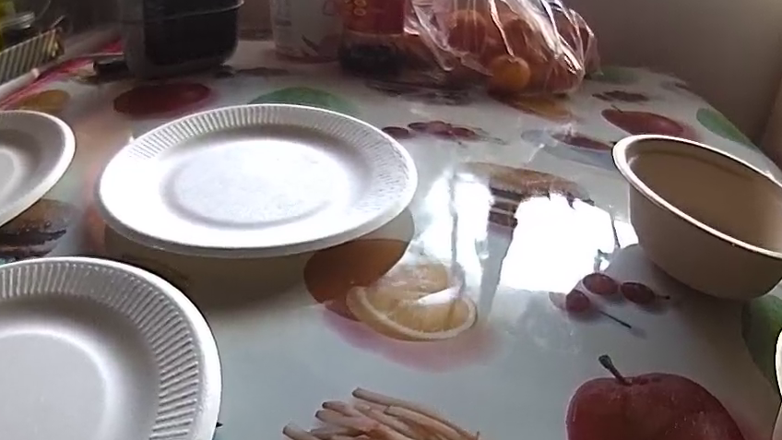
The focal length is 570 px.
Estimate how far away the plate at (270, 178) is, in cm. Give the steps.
Physical span ≈ 17.2 cm
Opposite edges: (100, 180), (416, 180)
Span in pixels = 416 - 100 = 316 px
Depth = focal length × physical span / span in pixels = 570 × 17.2 / 316 = 31.0 cm
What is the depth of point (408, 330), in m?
0.227
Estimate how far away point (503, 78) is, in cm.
46.9
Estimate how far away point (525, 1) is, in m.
0.471
